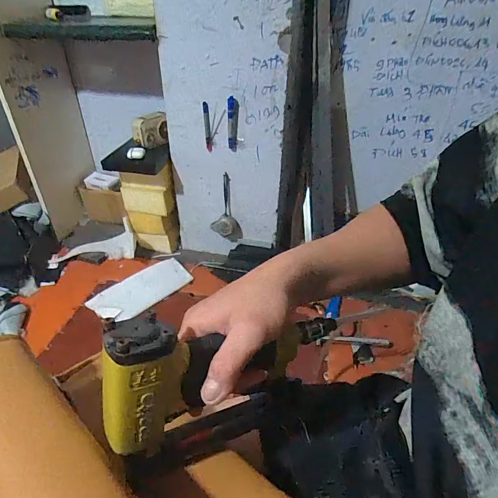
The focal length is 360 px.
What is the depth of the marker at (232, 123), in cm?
93.3
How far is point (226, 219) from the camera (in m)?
1.060
